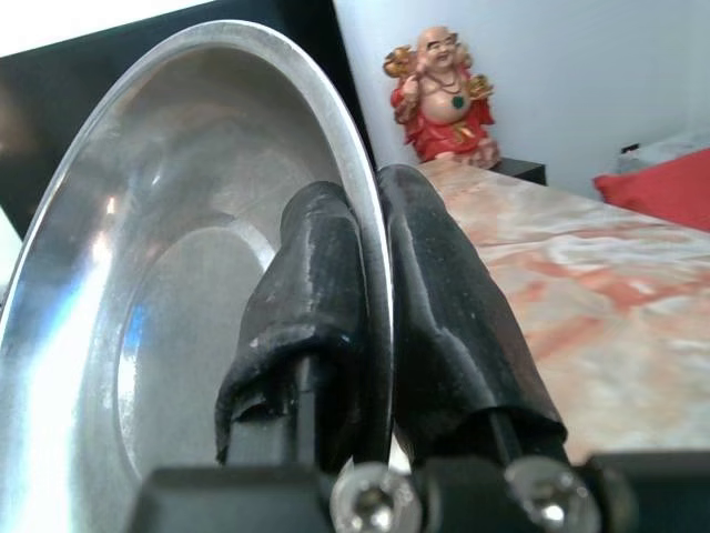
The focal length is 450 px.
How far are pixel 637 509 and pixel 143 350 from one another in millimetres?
162

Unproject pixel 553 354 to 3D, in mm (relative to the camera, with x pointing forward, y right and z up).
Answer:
(331, 148, -69)

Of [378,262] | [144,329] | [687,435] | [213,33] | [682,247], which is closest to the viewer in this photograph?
[378,262]

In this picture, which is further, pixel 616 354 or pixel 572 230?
pixel 572 230

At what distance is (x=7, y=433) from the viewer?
0.17m

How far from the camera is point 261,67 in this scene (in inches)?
4.46

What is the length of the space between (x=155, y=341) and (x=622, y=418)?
0.26 m

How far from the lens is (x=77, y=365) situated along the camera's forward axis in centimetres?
18.4

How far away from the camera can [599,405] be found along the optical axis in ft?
0.90

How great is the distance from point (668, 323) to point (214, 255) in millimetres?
339

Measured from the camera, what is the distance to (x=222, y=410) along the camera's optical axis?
0.216 feet

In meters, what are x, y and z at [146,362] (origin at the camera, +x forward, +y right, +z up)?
(0.163, -0.076, -0.037)

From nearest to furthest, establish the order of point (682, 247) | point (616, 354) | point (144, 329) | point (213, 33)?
1. point (213, 33)
2. point (144, 329)
3. point (616, 354)
4. point (682, 247)

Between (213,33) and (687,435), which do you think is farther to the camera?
(687,435)

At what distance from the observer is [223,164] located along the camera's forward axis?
15.3cm

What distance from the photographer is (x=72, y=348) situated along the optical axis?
18.6 centimetres

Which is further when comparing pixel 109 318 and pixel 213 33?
pixel 109 318

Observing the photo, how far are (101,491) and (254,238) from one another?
0.11 metres

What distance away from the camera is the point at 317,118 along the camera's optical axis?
0.09 metres

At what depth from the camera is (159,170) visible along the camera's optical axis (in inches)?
6.85

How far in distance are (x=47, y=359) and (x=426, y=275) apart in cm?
19.0

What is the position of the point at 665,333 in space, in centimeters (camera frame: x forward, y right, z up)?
(32.1, 22.6, -5.2)

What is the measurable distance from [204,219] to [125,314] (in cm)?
5.8
